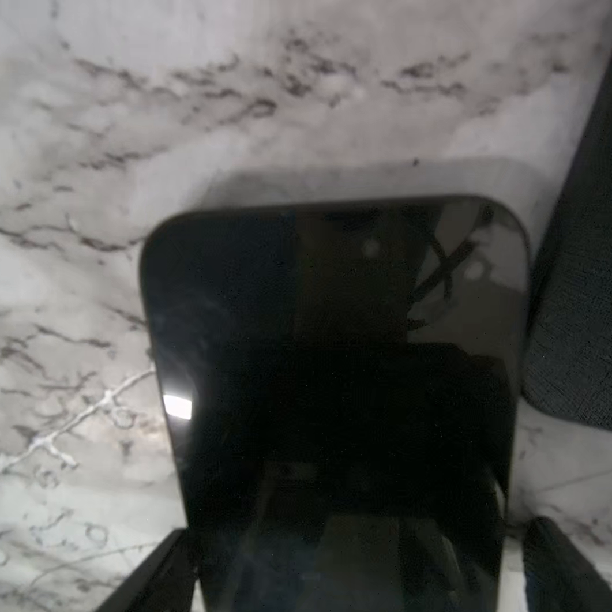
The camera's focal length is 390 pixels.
how far from the phone near (337, 359) are the gripper tips right now
A: 2.8cm
B: 1.6cm
C: 5.0cm
D: 8.9cm
C
